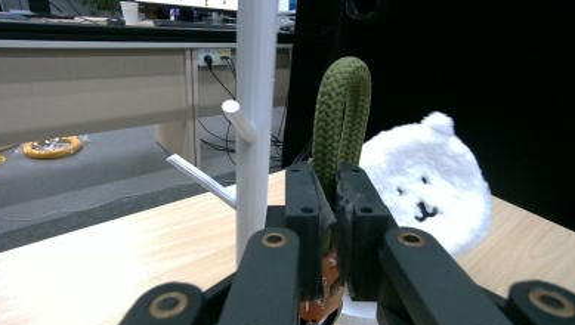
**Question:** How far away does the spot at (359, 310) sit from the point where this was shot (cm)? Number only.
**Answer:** 28.8

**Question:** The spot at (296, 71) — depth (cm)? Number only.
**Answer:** 140.4

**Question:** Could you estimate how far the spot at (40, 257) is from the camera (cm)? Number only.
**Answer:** 33.9

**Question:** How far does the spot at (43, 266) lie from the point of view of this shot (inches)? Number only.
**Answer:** 12.9

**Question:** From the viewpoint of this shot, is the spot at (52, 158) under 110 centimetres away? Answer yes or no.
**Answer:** no

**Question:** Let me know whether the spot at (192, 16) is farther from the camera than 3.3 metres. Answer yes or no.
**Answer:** no

